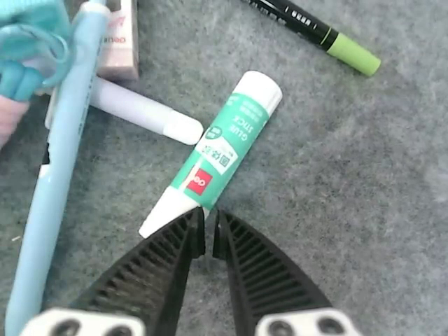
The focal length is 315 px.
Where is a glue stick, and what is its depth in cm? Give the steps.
Position in the image: (224, 150)
Edges: (195, 149), (232, 174)
Size in the image = sqrt((232 - 195)^2 + (174 - 149)^2) = 45 px
Physical size: about 1.9 cm
Depth = focal length * physical size / size in the image = 315 * 1.9 / 45 = 13.3 cm
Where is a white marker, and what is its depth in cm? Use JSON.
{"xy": [143, 112], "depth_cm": 13.0}
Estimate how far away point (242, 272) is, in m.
0.09
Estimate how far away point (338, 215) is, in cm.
14.8
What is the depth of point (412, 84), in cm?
16.2
